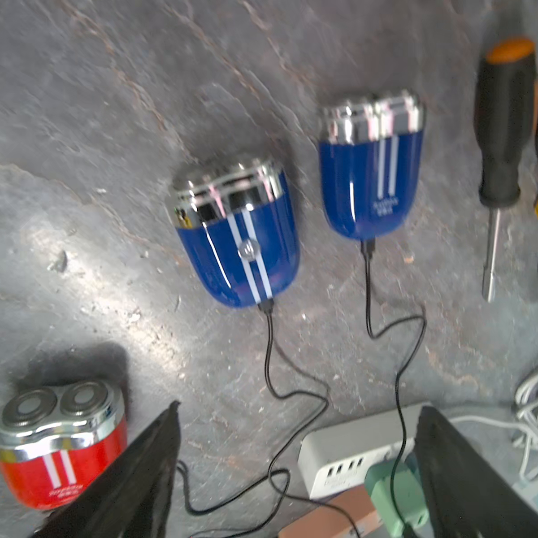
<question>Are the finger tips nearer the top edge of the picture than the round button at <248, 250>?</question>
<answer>no</answer>
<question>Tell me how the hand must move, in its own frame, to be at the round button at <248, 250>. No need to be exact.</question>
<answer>left: 2 cm, up: 3 cm and forward: 7 cm</answer>
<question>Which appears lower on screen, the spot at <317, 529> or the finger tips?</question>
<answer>the spot at <317, 529></answer>
